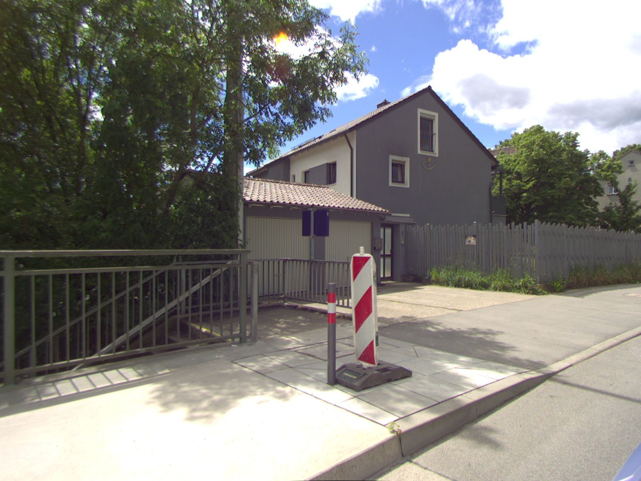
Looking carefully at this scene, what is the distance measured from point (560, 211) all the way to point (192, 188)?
126 ft

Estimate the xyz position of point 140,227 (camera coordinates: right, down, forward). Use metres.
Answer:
(-3.03, -0.21, 6.88)

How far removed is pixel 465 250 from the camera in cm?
1301

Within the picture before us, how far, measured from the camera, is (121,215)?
6.78 meters

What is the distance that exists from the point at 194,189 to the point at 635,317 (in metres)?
9.17

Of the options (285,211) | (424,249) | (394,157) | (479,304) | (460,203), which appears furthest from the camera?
(460,203)

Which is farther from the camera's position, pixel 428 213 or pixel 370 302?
pixel 428 213

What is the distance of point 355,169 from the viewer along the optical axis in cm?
1724

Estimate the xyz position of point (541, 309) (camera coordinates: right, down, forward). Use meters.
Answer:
(4.71, 1.42, 8.27)

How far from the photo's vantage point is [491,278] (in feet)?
40.4

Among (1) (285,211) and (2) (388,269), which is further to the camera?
(2) (388,269)

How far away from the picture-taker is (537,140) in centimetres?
3970

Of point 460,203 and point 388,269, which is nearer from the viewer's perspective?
point 388,269

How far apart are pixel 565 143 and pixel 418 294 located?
3455 cm

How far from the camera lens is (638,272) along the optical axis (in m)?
14.8

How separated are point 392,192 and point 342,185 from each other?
7.53ft

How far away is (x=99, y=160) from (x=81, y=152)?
2511 millimetres

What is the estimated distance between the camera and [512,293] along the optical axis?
1071cm

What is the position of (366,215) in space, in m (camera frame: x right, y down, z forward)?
(1.61, -0.82, 13.57)

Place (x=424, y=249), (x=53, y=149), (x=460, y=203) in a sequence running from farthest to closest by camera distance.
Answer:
1. (x=460, y=203)
2. (x=424, y=249)
3. (x=53, y=149)

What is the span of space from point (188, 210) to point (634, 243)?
659 inches

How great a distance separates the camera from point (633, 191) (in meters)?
35.3

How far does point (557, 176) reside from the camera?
41.5 metres
